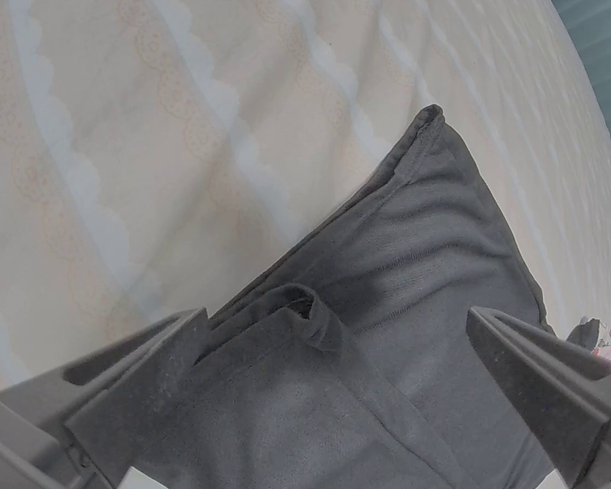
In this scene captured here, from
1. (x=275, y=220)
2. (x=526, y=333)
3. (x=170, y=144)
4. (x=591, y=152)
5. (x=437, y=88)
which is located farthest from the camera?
(x=591, y=152)

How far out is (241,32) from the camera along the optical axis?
130mm

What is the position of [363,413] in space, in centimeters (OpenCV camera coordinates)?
(3.2, 10.4, 16.4)

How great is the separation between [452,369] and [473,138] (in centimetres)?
19.8

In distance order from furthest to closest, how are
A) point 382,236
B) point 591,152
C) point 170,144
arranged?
point 591,152 > point 382,236 > point 170,144

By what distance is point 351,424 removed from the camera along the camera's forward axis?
0.16 m

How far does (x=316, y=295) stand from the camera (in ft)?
0.48

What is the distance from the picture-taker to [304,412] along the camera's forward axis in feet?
0.49

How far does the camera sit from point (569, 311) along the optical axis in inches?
12.79

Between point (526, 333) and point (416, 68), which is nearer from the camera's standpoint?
point (526, 333)

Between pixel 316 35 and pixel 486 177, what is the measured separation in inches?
7.66

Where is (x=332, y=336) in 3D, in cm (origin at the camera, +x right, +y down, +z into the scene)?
(1.4, 5.0, 15.3)

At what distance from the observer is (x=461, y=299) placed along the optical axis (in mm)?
200

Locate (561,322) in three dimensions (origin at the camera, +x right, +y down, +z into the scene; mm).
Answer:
(353, 133, 310)

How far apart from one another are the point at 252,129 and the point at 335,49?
0.272 ft

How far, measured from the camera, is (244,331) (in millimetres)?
136

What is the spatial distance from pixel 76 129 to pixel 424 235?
0.21 meters

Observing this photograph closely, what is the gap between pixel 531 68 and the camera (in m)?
0.30

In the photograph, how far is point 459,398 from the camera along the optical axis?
0.20 metres

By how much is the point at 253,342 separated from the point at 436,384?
0.14 m

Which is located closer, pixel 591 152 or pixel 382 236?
pixel 382 236

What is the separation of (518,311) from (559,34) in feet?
2.74

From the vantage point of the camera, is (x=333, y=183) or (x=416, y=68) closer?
(x=333, y=183)
